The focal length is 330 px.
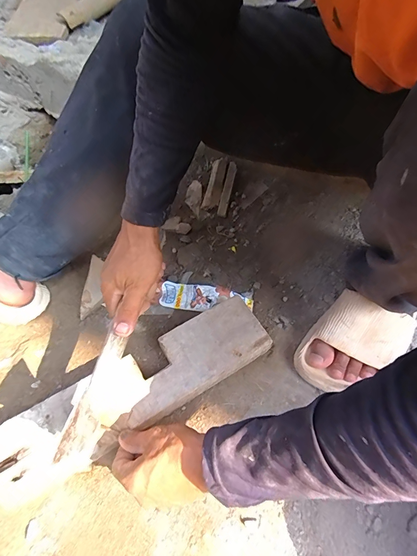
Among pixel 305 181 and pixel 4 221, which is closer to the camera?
pixel 4 221

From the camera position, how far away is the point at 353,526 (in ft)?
1.33

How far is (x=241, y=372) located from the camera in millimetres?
514

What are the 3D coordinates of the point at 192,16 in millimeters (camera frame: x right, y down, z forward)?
(-16, -257, 325)

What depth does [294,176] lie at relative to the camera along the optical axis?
0.68 m

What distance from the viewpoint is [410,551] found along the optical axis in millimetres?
394

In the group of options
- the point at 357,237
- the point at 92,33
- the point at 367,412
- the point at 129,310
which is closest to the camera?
the point at 367,412

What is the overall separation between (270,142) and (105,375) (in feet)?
1.32

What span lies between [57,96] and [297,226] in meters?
0.69

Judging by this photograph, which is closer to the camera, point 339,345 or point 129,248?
point 129,248

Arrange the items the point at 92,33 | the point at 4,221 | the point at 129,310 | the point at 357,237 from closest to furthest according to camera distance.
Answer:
1. the point at 129,310
2. the point at 4,221
3. the point at 357,237
4. the point at 92,33

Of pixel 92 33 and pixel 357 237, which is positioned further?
pixel 92 33

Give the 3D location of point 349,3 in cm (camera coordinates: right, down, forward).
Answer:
(10.5, -20.5, 24.7)

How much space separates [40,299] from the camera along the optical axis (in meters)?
0.58

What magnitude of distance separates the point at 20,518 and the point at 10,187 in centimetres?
80.6

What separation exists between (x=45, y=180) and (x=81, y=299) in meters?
0.21

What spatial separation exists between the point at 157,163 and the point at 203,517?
44.0 cm

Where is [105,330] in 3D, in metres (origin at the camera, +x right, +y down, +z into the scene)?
(-0.174, 0.089, 0.559)

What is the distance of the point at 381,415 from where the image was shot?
24.7cm

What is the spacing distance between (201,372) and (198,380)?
0.040 ft

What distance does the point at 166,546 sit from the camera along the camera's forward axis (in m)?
0.40

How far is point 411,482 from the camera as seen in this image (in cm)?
22.2

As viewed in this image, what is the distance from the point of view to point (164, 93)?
14.08 inches
